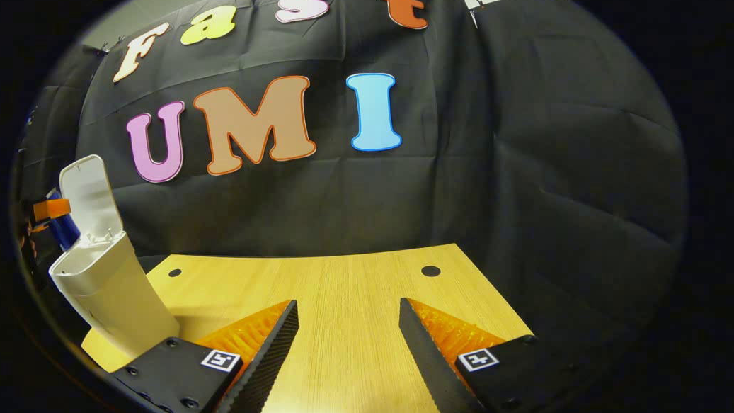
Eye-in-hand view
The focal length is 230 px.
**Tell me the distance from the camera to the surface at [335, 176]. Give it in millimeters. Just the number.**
672

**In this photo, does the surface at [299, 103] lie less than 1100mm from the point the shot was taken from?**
yes

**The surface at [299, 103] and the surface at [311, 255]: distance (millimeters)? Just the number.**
536

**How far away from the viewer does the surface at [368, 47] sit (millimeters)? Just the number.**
570

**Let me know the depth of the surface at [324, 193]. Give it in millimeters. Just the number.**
681

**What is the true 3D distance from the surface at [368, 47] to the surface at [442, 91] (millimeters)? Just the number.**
284

